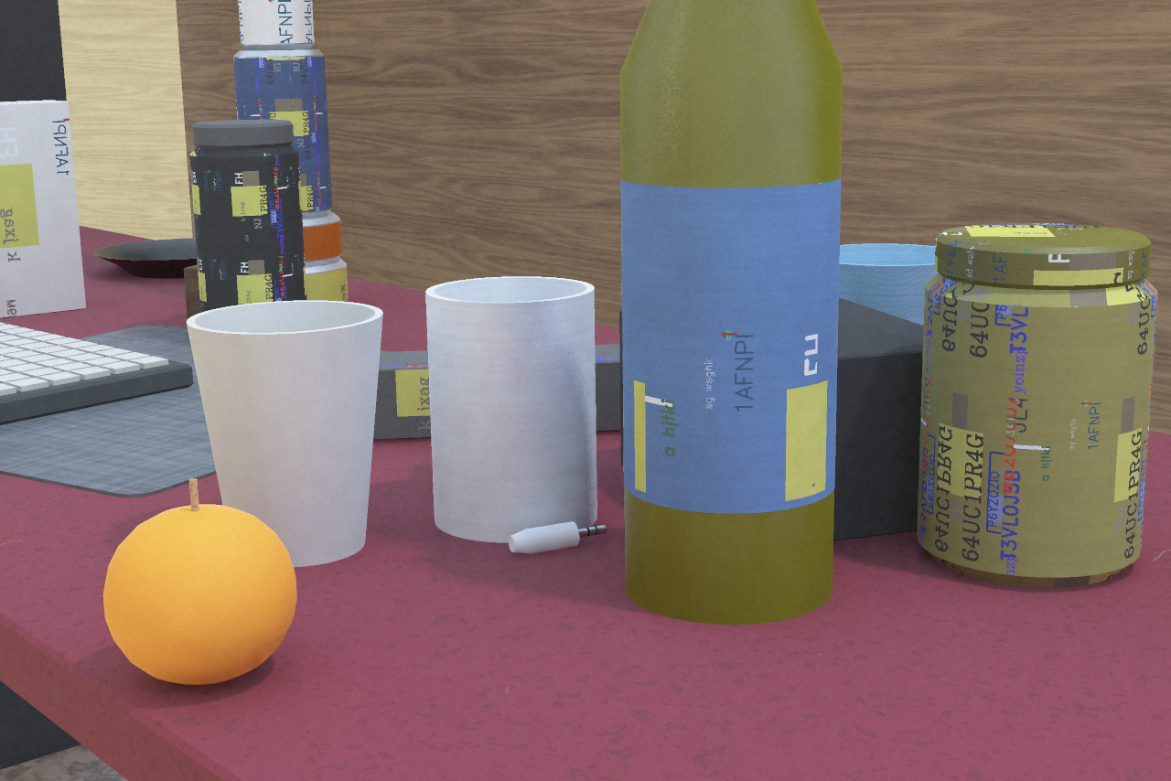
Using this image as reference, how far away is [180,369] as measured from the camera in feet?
2.98

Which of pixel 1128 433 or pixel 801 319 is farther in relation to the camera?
pixel 1128 433

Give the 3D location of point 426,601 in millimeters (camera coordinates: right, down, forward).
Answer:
(-57, 76, 566)

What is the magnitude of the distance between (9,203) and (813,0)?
0.81m

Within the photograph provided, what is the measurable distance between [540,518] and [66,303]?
687 millimetres

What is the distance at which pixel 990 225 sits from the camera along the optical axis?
0.61m

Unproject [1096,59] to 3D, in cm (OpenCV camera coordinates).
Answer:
(31.3, -20.3, 95.9)

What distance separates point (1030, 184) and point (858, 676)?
595 millimetres

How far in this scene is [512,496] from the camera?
62.5cm

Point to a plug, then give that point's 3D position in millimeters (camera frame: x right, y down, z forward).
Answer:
[551, 537], at (-13, 58, 614)

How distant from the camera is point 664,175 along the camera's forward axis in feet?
1.68

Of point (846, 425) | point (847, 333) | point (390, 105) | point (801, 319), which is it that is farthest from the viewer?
point (390, 105)

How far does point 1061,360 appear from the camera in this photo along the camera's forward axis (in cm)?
54.5

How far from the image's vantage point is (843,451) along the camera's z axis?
2.027 feet

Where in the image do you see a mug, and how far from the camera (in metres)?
(511, 404), 0.617 metres

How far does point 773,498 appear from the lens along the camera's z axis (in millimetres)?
531

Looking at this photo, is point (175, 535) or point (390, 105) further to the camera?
point (390, 105)

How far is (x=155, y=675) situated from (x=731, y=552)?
0.630 feet

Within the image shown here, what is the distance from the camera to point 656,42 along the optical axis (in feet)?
1.68
